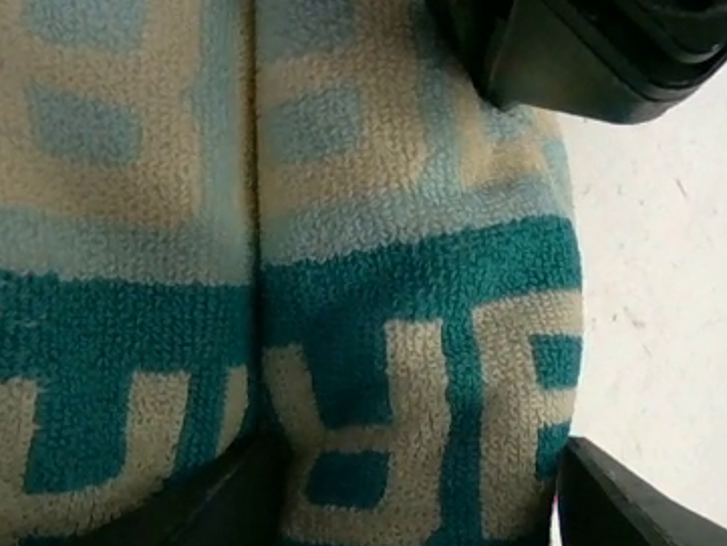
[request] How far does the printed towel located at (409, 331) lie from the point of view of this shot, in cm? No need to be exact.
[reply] 12 centimetres
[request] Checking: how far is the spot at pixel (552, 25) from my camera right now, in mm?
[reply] 82 millimetres
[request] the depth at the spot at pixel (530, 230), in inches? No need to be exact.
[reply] 5 inches
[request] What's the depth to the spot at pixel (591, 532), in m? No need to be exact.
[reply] 0.12 metres
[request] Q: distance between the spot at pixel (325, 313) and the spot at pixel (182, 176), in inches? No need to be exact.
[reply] 1 inch
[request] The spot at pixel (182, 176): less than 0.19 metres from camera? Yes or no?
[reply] yes
